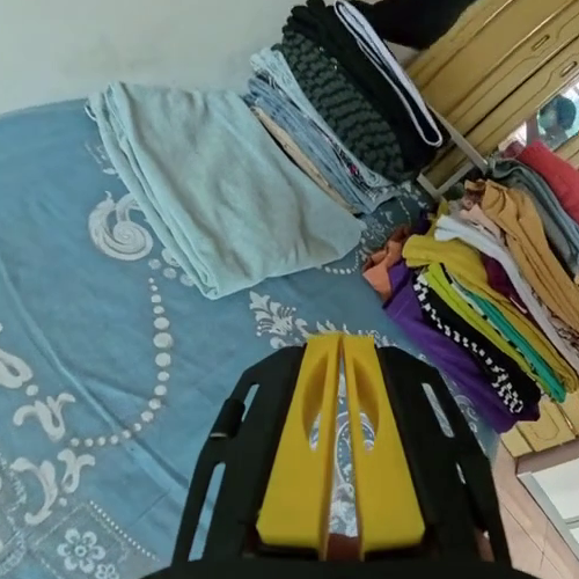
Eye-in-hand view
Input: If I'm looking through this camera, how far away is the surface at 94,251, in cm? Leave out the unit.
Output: 44.4
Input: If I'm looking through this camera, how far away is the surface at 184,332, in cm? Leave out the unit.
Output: 44.4
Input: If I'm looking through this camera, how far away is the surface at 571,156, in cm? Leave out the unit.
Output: 110.1
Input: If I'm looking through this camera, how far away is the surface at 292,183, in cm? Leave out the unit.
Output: 69.6
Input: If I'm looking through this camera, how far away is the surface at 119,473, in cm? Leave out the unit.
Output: 30.0
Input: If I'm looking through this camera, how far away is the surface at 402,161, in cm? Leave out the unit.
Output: 70.1
